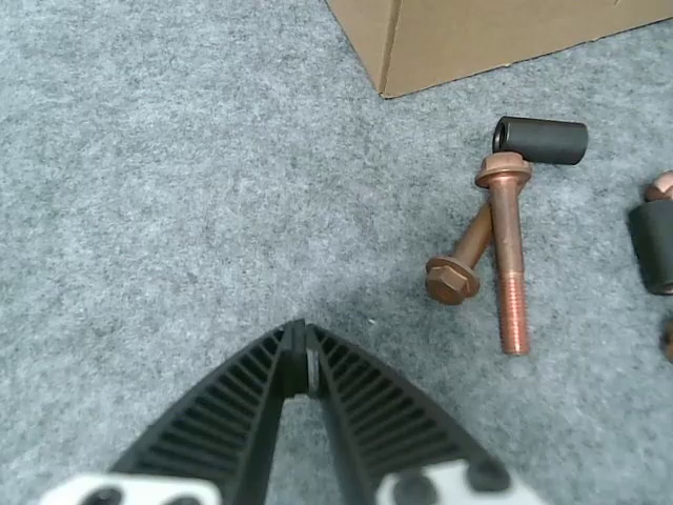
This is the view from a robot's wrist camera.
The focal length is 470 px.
Which is farther away in this picture, pixel (x=179, y=170) or pixel (x=294, y=374)? Tell me briefly. -> Pixel (x=179, y=170).
how far is it pixel (x=220, y=379) to pixel (x=206, y=318)
Tell me briefly. -> Just about 7.5 cm.
Check: pixel (x=333, y=276) nearer than 27 cm to camera? Return a boolean. -> True
I need to know: is pixel (x=220, y=379) nearer the camera than pixel (x=666, y=436) is? Return a boolean. -> True
